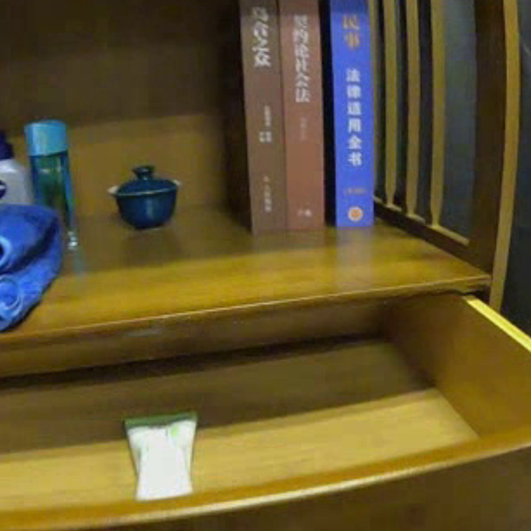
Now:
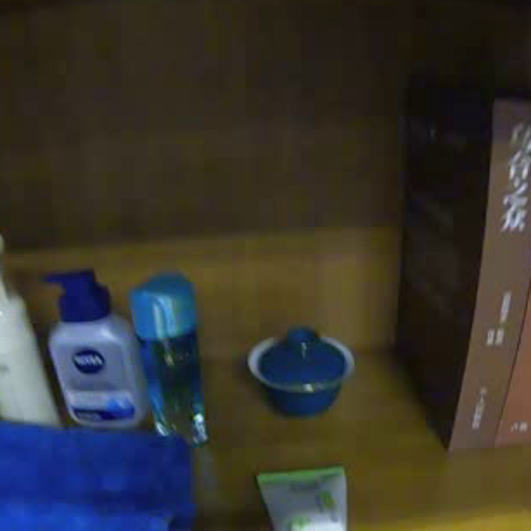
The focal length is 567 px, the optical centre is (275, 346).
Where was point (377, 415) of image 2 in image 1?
[203, 227]
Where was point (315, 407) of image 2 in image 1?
[156, 220]
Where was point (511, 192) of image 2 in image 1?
[256, 45]
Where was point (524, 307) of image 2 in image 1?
[282, 117]
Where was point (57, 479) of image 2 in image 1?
out of view
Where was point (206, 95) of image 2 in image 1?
[84, 33]
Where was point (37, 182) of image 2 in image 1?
out of view
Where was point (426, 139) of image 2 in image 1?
[223, 43]
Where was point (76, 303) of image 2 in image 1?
out of view
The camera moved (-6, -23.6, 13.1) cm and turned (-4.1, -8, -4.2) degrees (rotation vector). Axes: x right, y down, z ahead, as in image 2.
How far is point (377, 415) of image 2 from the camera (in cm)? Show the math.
In image 1: (203, 227)
Lens distortion: too large to triangulate
Estimated depth ~ 41.1 cm
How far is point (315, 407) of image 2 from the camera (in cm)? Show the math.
In image 1: (156, 220)
Lens distortion: too large to triangulate
Estimated depth ~ 40.6 cm
